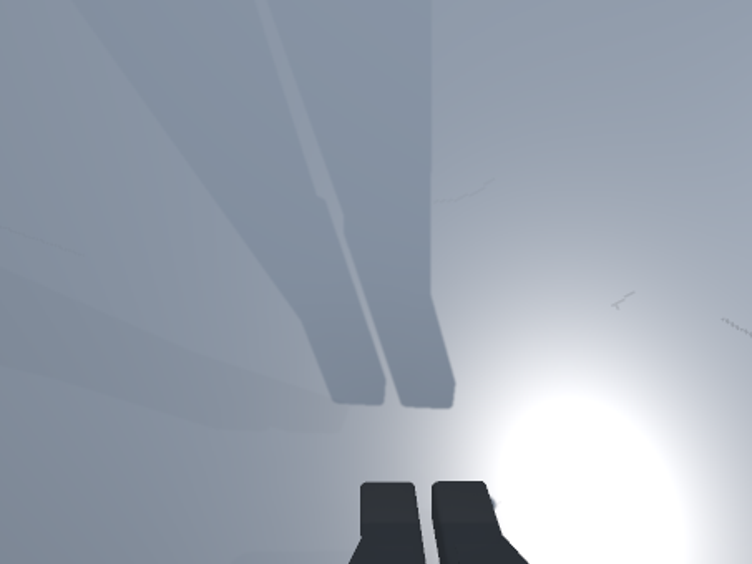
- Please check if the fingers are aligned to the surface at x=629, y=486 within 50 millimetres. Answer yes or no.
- yes
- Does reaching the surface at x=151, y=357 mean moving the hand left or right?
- left
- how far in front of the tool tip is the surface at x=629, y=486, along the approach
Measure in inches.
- 0.5 inches
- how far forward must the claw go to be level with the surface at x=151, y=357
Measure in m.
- 0.013 metres
